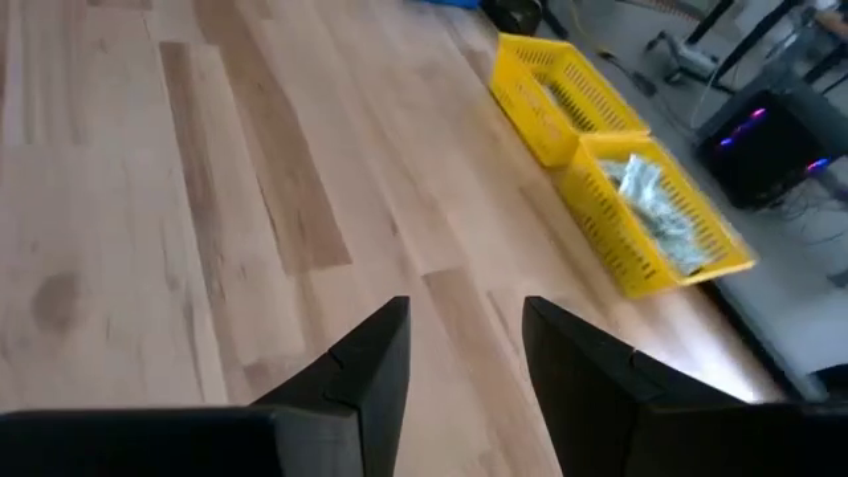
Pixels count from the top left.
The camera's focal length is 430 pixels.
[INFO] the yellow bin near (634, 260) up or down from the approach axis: down
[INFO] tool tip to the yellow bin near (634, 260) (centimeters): 28
